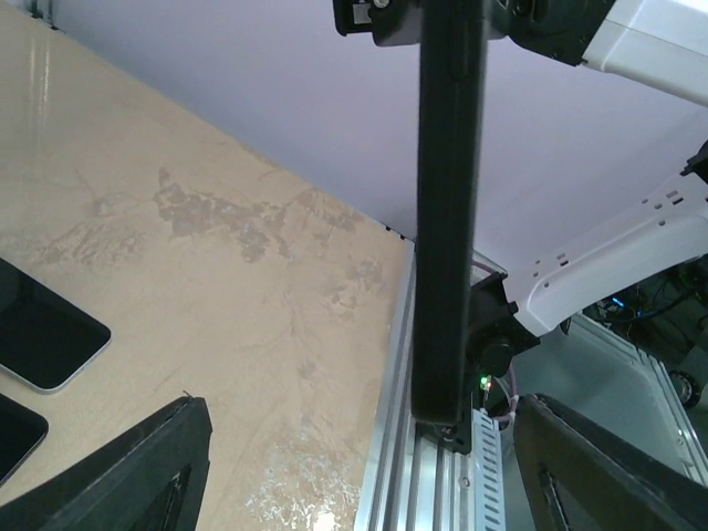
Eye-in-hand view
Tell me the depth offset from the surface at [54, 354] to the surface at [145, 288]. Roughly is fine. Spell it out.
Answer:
eighty-seven millimetres
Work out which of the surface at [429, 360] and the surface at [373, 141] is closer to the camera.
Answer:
the surface at [429, 360]
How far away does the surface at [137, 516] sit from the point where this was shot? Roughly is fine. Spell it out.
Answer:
seventy-three millimetres
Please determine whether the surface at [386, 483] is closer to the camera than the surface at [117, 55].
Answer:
yes
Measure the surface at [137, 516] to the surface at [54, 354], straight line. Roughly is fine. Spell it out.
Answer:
three hundred thirty-two millimetres
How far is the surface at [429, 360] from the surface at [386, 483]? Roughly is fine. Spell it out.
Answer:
three hundred sixty-nine millimetres
